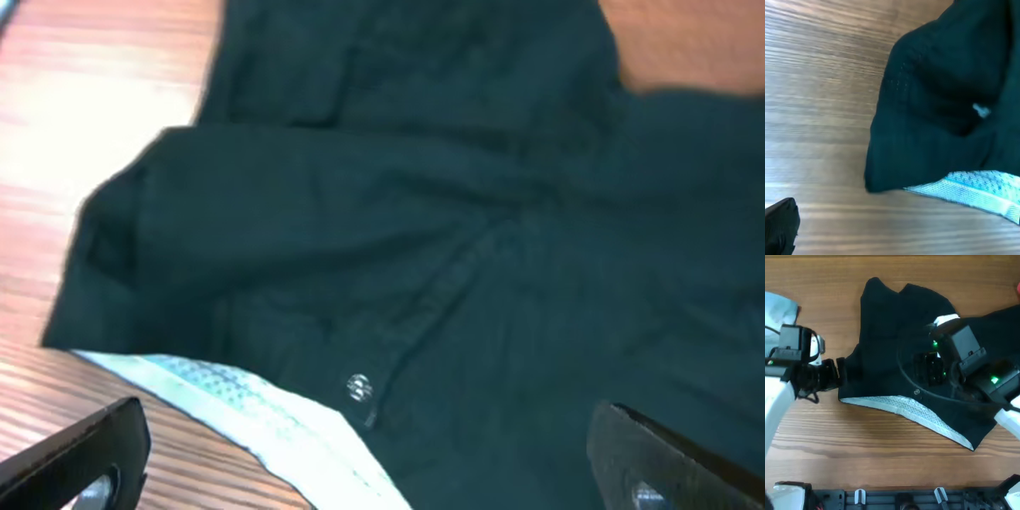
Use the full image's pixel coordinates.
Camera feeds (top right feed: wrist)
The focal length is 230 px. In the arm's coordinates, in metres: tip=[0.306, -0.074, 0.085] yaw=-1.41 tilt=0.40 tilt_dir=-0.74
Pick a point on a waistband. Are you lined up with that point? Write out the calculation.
Waistband: at (995, 191)
Going straight down, the gripper lands at: (875, 152)
Gap right in the image ≈ 0.127 m
Gap up in the image ≈ -0.060 m
Image right, in the arm's axes = (cos(yaw), sin(yaw)) = (cos(-1.41), sin(-1.41)) = (0.160, -0.987)
Image up, in the arm's axes = (-sin(yaw), cos(yaw)) = (0.987, 0.160)
Move = gap right · image right + gap up · image up = 0.127 · (0.160, -0.987) + (-0.060) · (0.987, 0.160) = (-0.039, -0.135) m
Target = tip + move = (0.306, -0.074) + (-0.039, -0.135) = (0.267, -0.209) m
Length of the move = √((-0.039)² + (-0.135)²) = 0.141 m
Lined up (within 0.02 m)? 0.141 ≥ 0.02, so no
